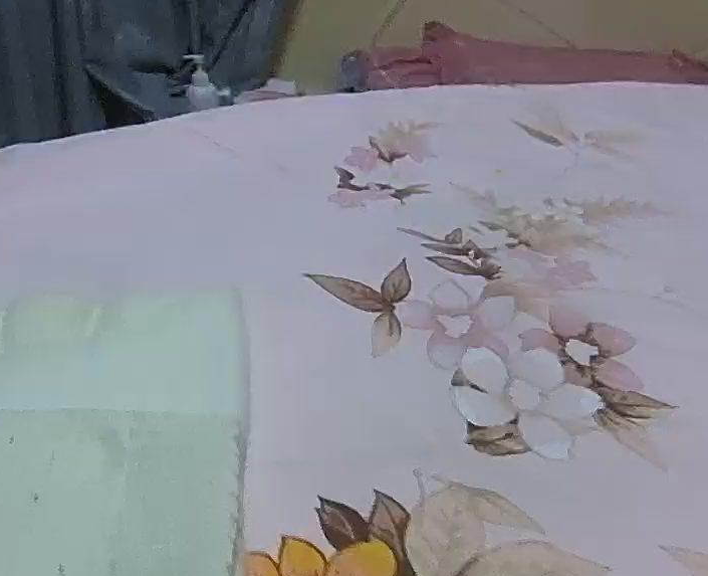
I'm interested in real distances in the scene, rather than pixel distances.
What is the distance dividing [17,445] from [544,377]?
203mm

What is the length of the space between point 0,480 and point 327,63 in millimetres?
1458

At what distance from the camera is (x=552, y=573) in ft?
0.695

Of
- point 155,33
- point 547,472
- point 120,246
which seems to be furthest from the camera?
point 155,33

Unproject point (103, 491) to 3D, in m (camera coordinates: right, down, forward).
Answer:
(-0.080, 0.064, 0.225)

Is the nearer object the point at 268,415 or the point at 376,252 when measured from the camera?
the point at 268,415

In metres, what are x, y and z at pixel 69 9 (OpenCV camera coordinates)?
(-0.520, -0.572, 1.327)

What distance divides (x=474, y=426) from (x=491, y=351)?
0.150 feet

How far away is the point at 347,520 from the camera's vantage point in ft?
0.751

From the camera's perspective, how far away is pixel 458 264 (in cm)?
35.7

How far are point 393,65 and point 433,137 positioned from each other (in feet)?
3.705

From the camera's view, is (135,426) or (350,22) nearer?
(135,426)

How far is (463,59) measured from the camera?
1.532 meters

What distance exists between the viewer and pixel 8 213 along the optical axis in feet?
1.289

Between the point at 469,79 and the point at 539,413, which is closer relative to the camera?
the point at 539,413

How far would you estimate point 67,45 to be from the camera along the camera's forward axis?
1.363 metres

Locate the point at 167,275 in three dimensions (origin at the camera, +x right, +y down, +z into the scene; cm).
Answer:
(-8.6, -0.7, 34.0)

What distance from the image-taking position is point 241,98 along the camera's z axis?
144.2 cm

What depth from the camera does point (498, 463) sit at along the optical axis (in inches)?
9.97

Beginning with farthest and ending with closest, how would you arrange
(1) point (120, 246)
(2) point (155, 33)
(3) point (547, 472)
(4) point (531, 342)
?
(2) point (155, 33) > (1) point (120, 246) > (4) point (531, 342) > (3) point (547, 472)

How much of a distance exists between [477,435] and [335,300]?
0.097m

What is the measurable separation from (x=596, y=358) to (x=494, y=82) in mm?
1266

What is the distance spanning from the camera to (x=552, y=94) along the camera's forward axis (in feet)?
1.892
